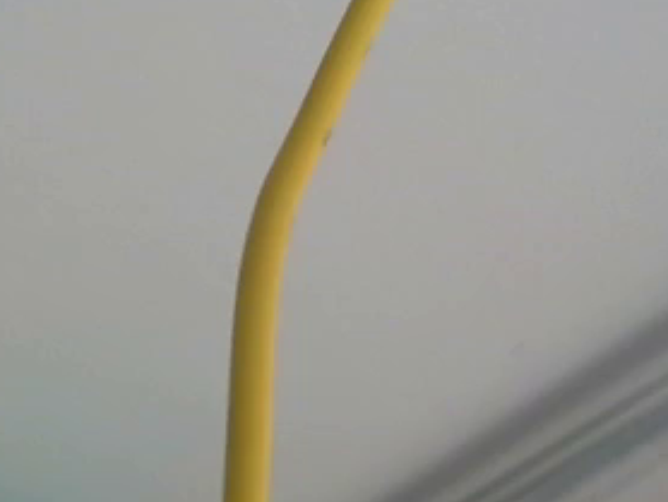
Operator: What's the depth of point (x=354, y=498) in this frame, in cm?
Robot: About 104.4 centimeters.
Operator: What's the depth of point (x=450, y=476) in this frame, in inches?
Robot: It's roughly 41.6 inches from the lens.
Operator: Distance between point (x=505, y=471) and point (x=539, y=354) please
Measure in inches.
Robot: I'd say 5.3 inches.
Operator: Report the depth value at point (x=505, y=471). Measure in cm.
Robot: About 101.4 centimeters from the camera.
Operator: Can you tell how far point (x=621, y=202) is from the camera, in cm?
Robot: 86.6 centimeters from the camera.
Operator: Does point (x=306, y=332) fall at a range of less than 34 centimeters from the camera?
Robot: no
